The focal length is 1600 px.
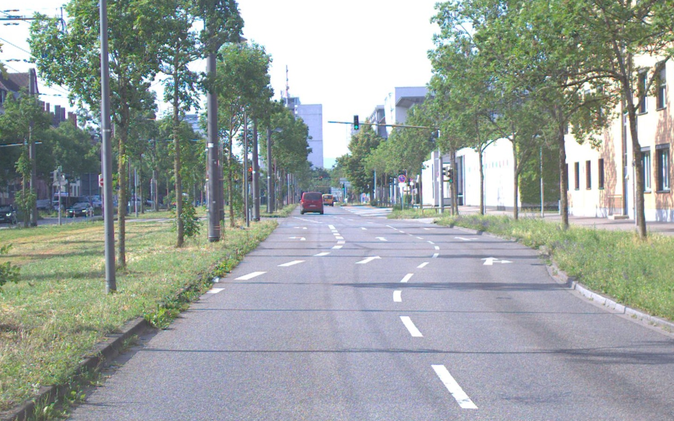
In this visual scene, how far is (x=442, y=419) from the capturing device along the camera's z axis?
1128cm

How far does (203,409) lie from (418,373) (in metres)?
2.84

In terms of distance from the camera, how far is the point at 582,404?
12300 millimetres

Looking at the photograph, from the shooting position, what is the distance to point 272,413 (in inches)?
452

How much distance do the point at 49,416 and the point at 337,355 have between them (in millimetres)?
5421

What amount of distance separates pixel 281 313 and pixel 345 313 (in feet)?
2.74

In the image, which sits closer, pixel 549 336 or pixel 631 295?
pixel 549 336

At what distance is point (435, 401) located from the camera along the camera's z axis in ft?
40.4

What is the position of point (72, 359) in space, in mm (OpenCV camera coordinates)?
(-2176, 1216, 13161)

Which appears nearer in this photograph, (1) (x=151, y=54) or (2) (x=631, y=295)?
(2) (x=631, y=295)

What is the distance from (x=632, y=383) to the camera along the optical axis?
1363 centimetres

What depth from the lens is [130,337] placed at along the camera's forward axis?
1582cm

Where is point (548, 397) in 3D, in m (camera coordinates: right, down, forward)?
(1.67, 1.47, 12.64)

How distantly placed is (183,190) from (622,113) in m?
28.8

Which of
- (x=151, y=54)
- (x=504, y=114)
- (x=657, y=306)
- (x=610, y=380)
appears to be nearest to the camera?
(x=610, y=380)

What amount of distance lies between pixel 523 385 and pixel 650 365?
88.5 inches

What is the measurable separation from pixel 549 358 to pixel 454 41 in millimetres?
39451

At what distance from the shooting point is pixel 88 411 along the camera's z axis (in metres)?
11.5

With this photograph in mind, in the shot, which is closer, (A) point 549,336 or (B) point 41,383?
(B) point 41,383

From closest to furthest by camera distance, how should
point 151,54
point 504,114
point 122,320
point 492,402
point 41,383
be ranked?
point 41,383
point 492,402
point 122,320
point 151,54
point 504,114

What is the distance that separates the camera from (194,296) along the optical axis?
75.5ft

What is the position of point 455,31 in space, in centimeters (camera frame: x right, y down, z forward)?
(410, -616, 5554)

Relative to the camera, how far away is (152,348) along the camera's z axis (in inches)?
636
